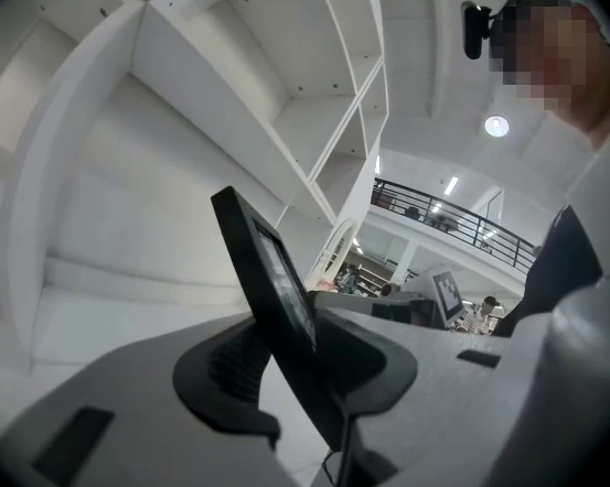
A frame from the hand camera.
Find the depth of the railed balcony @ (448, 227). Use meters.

I'd say 3.729 m.

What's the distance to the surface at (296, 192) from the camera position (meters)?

That's 0.472 m.

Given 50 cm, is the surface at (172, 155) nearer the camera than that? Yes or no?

yes

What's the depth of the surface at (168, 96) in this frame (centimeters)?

The camera is 20.1 cm from the surface at (168, 96).

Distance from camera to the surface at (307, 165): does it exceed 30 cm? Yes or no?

yes

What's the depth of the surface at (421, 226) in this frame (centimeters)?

The surface at (421, 226) sits about 356.0 cm away.

